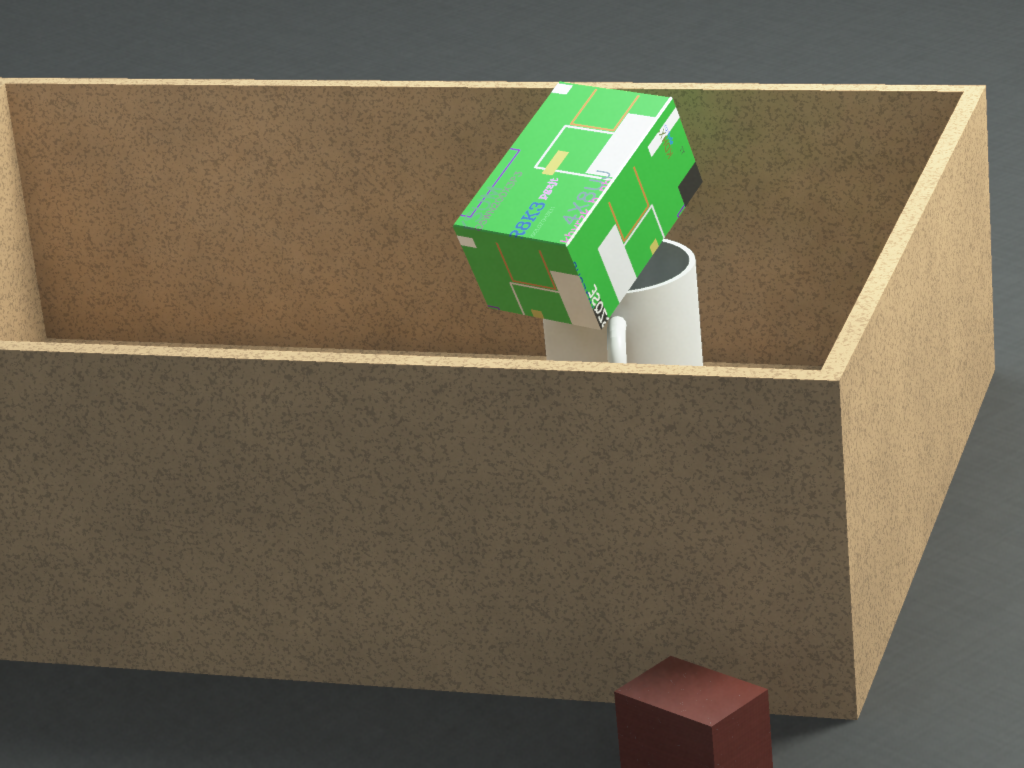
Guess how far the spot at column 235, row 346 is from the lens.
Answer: 6.2 ft
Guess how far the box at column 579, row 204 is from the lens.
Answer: 5.4 ft
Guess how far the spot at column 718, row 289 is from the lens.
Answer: 5.9 ft
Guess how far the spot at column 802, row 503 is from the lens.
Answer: 4.6 ft
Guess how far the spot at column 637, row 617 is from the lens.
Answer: 4.7 ft
